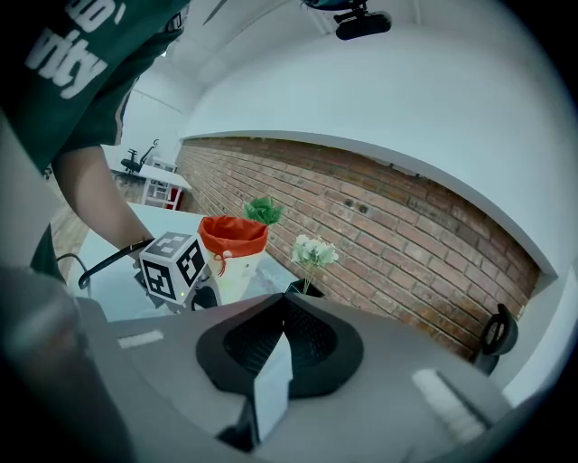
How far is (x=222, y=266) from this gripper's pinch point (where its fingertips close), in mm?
205

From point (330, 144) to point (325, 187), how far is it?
0.215m

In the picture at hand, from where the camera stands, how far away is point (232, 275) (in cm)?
28.5

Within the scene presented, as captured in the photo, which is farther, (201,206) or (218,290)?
(201,206)

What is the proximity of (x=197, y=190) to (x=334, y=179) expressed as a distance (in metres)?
1.649

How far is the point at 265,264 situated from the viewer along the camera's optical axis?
25.33 inches

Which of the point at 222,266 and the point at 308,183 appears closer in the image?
the point at 222,266

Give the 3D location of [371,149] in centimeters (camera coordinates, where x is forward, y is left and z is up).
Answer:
(44.9, -33.9, 31.4)

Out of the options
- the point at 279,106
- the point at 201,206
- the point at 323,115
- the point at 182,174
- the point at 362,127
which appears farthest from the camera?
the point at 182,174

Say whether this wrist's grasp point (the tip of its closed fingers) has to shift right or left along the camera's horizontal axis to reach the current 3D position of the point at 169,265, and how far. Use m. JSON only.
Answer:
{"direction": "left", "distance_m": 0.124}

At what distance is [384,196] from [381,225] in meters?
0.123

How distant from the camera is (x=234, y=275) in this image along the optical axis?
0.288 metres

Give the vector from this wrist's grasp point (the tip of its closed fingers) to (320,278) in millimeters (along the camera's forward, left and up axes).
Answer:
(504, -165, -183)

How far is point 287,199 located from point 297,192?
7.0 centimetres

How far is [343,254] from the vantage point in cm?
56.6

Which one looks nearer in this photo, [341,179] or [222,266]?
[222,266]

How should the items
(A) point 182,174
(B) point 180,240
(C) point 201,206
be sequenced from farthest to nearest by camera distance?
(A) point 182,174 > (C) point 201,206 > (B) point 180,240

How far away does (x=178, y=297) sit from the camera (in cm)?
13.2

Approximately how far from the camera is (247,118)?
0.884m

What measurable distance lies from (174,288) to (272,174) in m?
0.832

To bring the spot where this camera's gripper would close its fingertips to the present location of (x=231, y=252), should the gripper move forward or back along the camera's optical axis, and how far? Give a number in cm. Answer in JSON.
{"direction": "forward", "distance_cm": 15.7}

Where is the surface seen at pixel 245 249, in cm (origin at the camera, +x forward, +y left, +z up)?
(27.6, 8.6, -4.3)

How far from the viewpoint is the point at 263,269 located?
0.590 metres

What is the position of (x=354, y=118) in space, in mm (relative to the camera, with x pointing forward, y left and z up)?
(454, -288, 465)

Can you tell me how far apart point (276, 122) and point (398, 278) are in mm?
1003

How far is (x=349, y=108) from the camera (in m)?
0.468

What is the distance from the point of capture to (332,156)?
0.633 meters
